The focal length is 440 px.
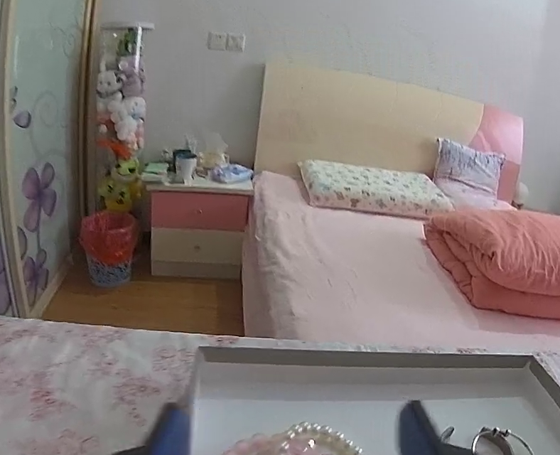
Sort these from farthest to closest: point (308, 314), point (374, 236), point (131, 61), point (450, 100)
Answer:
point (450, 100) → point (131, 61) → point (374, 236) → point (308, 314)

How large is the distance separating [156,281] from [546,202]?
241.9 cm

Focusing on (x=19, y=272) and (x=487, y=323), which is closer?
(x=487, y=323)

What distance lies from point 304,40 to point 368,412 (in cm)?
205.5

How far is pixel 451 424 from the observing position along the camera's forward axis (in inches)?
12.43

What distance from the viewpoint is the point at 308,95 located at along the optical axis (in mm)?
2096

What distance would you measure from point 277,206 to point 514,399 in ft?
4.75

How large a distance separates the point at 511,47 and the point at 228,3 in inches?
61.88

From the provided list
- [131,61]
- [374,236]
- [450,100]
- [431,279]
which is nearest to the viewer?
[431,279]

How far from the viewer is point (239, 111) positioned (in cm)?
215.8

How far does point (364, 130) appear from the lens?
85.41 inches

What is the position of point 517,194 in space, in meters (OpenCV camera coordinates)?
(1.390, -0.244, 2.320)

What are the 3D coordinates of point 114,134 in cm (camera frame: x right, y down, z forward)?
(-77.0, -45.6, 192.3)

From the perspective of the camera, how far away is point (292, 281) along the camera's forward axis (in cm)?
120.1

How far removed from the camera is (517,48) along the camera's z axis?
2.14m

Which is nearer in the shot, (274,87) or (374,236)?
(374,236)

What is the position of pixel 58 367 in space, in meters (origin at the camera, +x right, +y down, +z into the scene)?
(-0.193, 0.114, 0.329)

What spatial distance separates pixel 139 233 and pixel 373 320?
4.490ft

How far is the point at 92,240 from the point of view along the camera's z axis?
5.898 feet

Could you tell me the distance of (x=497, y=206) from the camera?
83.81 inches

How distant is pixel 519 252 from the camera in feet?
3.72

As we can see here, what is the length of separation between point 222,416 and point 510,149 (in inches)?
96.87

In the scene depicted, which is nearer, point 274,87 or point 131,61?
point 131,61
